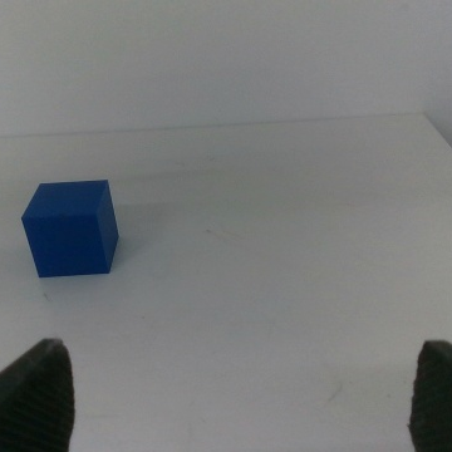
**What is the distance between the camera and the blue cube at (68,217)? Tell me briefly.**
Along the camera's viewing axis, the blue cube at (68,217) is 38.3 cm out.

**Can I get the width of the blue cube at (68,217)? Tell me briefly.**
Width-wise, the blue cube at (68,217) comes in at 6.8 cm.

